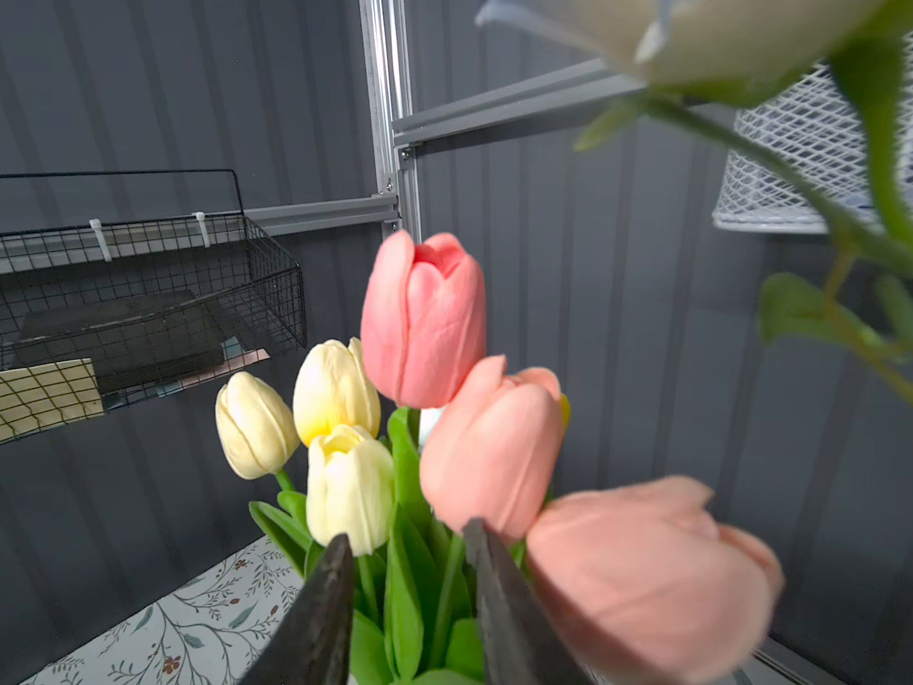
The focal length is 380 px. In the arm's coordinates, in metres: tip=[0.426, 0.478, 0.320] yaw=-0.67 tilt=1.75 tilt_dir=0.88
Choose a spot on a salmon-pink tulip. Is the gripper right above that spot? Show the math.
Salmon-pink tulip: pixel (422, 326)
Going straight down, the gripper lands at: (421, 554)
Gap right in the image ≈ 0.003 m
Gap up in the image ≈ 0.005 m
Image right, in the arm's axes = (cos(yaw), sin(yaw)) = (cos(-0.67), sin(-0.67)) = (0.784, -0.621)
Image up, in the arm's axes = (-sin(yaw), cos(yaw)) = (0.621, 0.784)
Move = gap right × image right + gap up × image up = 0.003 × (0.784, -0.621) + 0.005 × (0.621, 0.784) = (0.005, 0.002) m
New position = tip + move = (0.426, 0.478) + (0.005, 0.002) = (0.431, 0.480) m
Distance to move = √(0.005² + 0.002²) = 0.005 m
Lined up (within 0.02 m)? 0.005 < 0.02, so yes
